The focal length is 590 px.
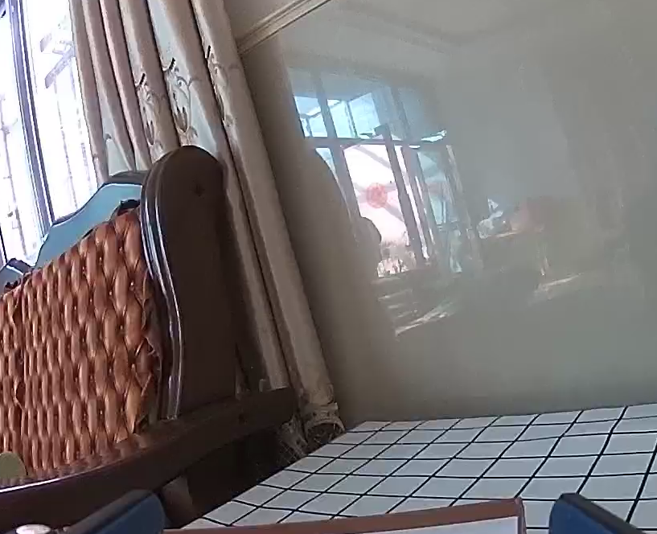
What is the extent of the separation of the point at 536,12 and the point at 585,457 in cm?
44.2

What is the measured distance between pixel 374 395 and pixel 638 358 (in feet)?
1.12

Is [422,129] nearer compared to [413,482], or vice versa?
[413,482]

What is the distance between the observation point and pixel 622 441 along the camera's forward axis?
0.44m

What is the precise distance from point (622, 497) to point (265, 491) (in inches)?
13.41

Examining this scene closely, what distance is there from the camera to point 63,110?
1455 mm

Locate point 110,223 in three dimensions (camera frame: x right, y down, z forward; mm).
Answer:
(-302, -67, 798)

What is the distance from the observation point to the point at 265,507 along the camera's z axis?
51.2cm

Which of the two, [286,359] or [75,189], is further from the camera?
[75,189]

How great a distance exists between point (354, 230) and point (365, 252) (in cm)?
3.2

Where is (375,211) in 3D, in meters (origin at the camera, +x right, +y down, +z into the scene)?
(0.056, -0.068, 0.726)

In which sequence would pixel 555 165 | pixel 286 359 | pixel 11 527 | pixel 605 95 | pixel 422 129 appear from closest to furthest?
pixel 11 527, pixel 605 95, pixel 555 165, pixel 422 129, pixel 286 359

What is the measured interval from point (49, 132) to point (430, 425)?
1.35 meters

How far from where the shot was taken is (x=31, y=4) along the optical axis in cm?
151.1

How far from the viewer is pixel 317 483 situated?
551 mm

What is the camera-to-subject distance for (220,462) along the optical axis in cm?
66.0

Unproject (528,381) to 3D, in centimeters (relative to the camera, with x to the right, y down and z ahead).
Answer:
(21.8, 12.1, 62.0)

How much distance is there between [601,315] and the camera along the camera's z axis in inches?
22.14

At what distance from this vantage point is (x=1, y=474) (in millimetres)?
882

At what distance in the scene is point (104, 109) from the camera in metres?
0.91

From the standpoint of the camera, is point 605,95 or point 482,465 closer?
point 482,465

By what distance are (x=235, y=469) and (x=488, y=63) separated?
1.787ft

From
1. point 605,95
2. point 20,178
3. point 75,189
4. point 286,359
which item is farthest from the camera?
point 20,178
